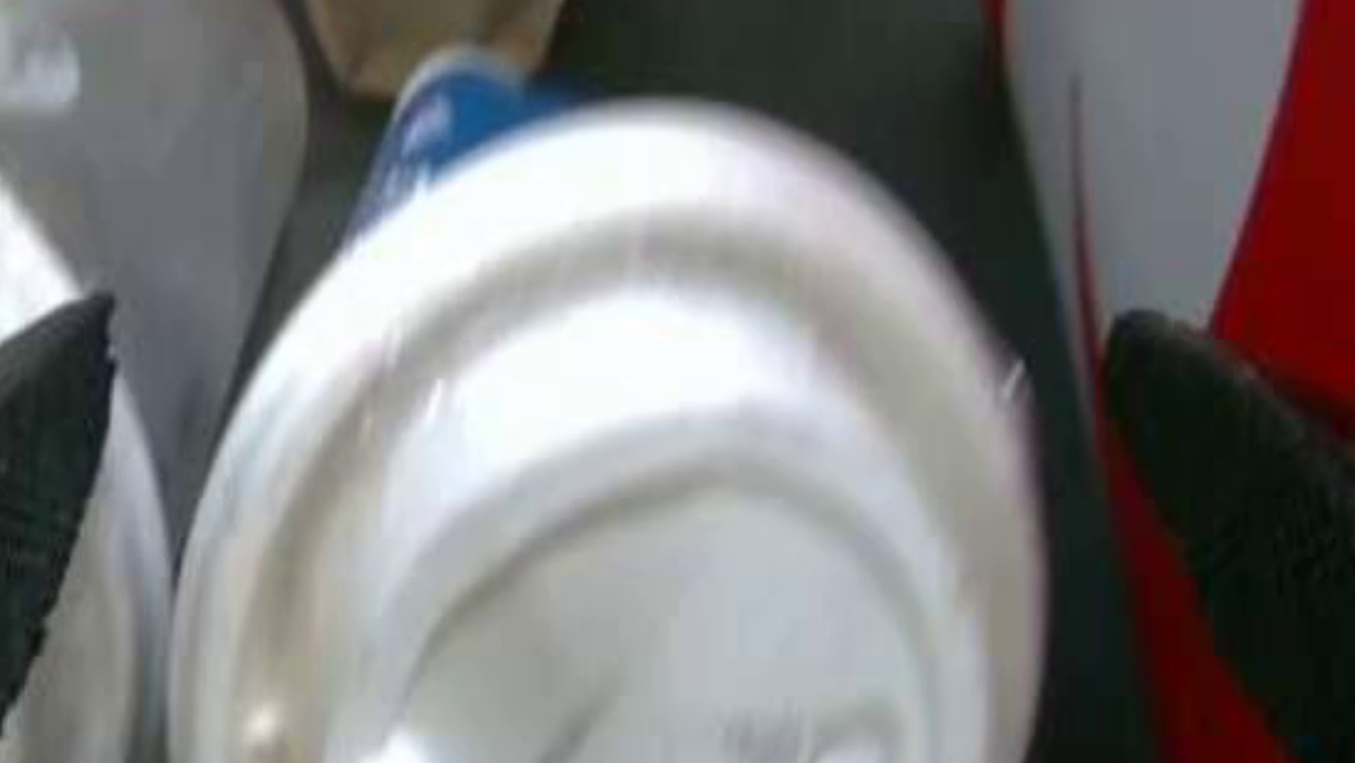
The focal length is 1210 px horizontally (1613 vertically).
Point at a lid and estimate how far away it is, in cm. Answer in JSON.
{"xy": [613, 603], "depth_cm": 11.4}
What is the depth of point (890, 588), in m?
0.118
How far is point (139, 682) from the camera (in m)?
0.148
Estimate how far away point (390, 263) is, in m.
0.114
